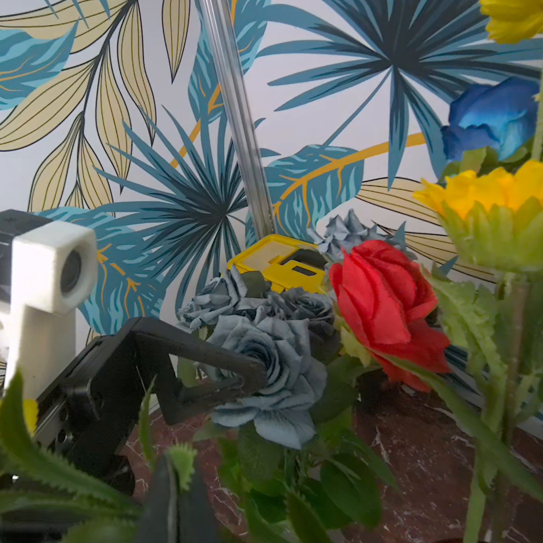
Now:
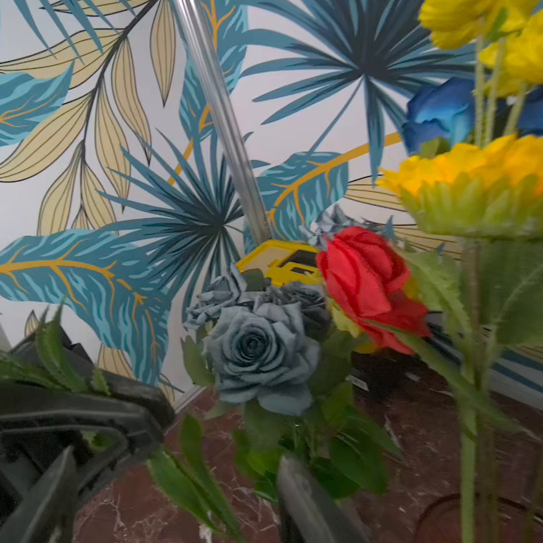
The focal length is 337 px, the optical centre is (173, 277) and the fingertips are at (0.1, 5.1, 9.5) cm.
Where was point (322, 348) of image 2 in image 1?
[328, 374]
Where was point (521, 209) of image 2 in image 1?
out of view
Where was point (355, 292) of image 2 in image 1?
[372, 316]
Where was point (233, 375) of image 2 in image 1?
[229, 396]
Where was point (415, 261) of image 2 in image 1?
[446, 290]
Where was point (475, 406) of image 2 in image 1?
[499, 463]
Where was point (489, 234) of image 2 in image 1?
out of view
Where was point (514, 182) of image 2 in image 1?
out of view
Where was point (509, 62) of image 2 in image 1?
out of view
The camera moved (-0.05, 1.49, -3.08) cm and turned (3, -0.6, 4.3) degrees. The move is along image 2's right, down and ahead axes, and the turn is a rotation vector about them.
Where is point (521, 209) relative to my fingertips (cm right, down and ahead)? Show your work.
In image 1: out of view, so can't triangulate
Estimated depth ≈ 15.5 cm
Right of the camera ≈ 16.1 cm
Down from the camera ≈ -2.9 cm
Offset = (right, down, depth) - fingertips = (16.1, -2.9, 15.5) - (0.1, 5.1, 9.5) = (16.0, -8.0, 6.0) cm
Would closing now pinch that exact spot? no
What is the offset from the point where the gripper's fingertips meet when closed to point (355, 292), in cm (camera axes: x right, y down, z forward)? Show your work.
In image 1: (372, 316)
Lens distortion: small
With the camera's turn undone = (372, 316) rotated by (-3, 0.6, -4.3) degrees = (381, 319)
Parallax in y = 319 - 292 = 27 px
Pixels from centre = 319 - 277 = 42 px
Depth = (focal length · move down - pixels from centre · move ahead) / parallax = (337 · 1.49 - 42 · (-3.08)) / 27 = (502.13 - (-129.36)) / 27 = 631.49 / 27 = 23.4 cm
Right of the camera = (x - centre x) · depth / focal length = (355 - 173) · 23.4 / 337 = 12.6 cm
Down from the camera = (y - centre y) · depth / focal length = (292 - 277) · 23.4 / 337 = 1.0 cm
Offset = (right, down, depth) - fingertips = (12.6, 1.0, 23.4) - (0.1, 5.1, 9.5) = (12.5, -4.1, 13.9) cm
Would closing now pinch that exact spot? no
